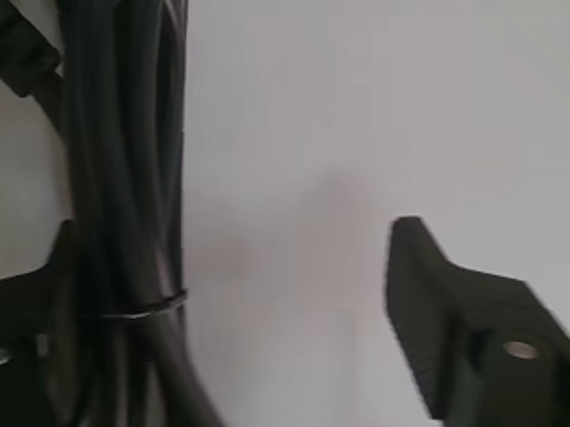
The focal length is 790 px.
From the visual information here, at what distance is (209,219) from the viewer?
18.2cm

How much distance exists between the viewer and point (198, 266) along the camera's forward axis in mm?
181

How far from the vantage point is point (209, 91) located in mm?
181

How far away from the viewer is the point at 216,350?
183 mm

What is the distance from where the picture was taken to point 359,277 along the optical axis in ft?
0.641

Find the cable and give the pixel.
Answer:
(125, 147)

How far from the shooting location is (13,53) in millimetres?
154
